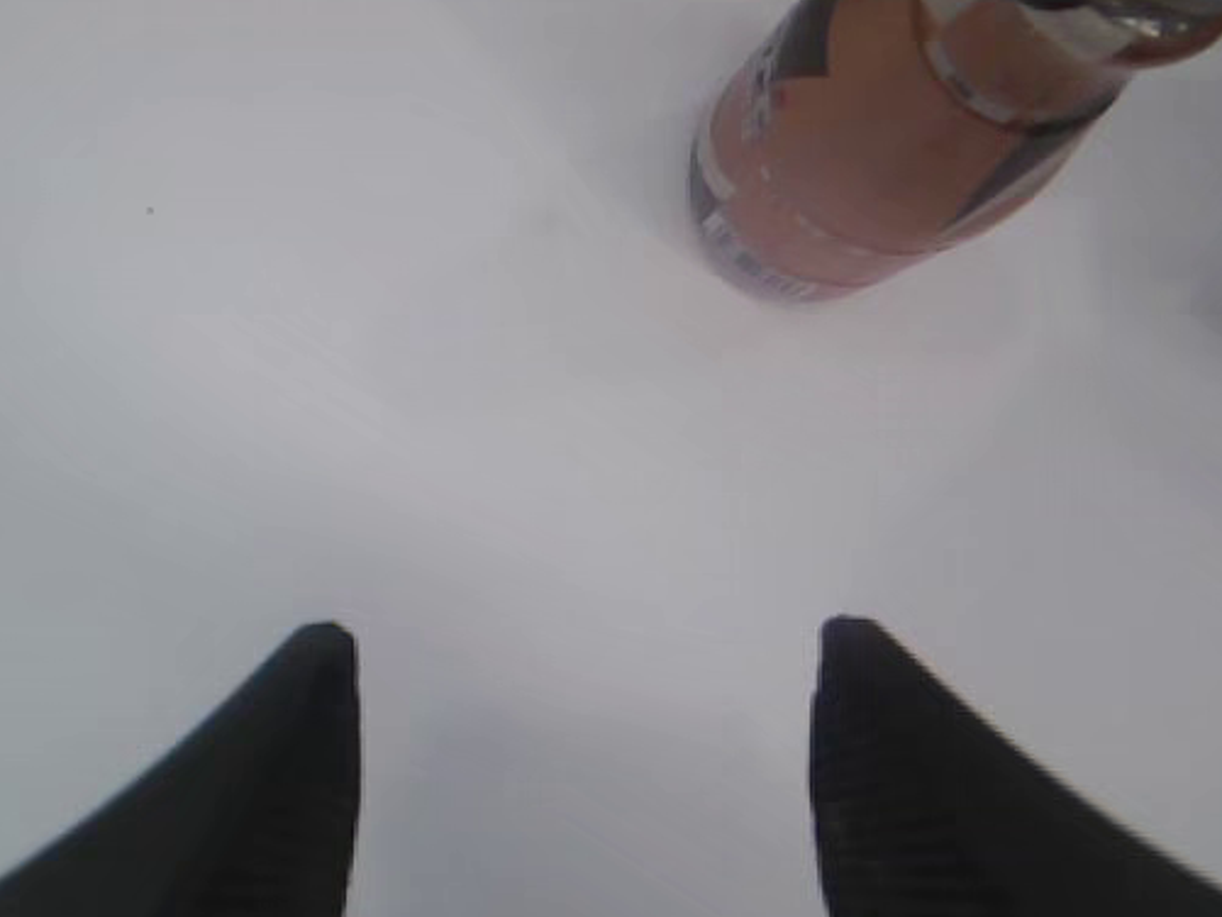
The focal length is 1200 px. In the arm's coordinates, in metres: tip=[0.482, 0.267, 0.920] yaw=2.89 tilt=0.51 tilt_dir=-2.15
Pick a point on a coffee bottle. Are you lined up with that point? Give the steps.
Coffee bottle: at (932, 91)
Where the gripper would land: (462, 606)
Error right in the image ≈ 0.062 m
Error up in the image ≈ 0.085 m
Image right, in the arm's axes = (cos(yaw), sin(yaw)) = (cos(2.89), sin(2.89)) = (-0.969, 0.249)
Image up, in the arm's axes = (-sin(yaw), cos(yaw)) = (-0.249, -0.969)
Move = error right × image right + error up × image up = 0.062 × (-0.969, 0.249) + 0.085 × (-0.249, -0.969) = (-0.081, -0.067) m
Target = tip + move = (0.482, 0.267) + (-0.081, -0.067) = (0.401, 0.200) m
Distance to move = √((-0.081)² + (-0.067)²) = 0.105 m
Lined up (within 0.02 m)? 0.105 ≥ 0.02, so no
